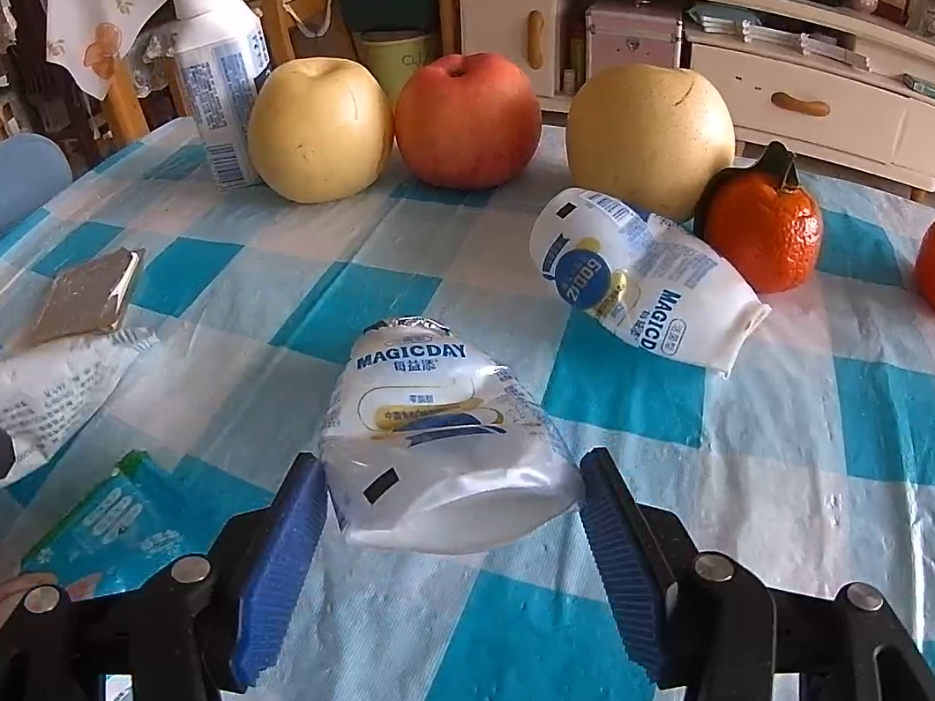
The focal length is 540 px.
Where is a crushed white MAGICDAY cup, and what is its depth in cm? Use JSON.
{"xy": [444, 439], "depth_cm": 11.0}
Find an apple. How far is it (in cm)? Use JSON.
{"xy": [467, 119], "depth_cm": 24.5}
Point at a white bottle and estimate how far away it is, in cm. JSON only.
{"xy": [219, 76], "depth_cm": 26.0}
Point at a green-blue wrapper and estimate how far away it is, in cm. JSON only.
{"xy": [125, 527], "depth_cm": 12.8}
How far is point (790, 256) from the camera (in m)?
0.183
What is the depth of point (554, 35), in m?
1.117
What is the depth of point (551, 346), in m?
0.197
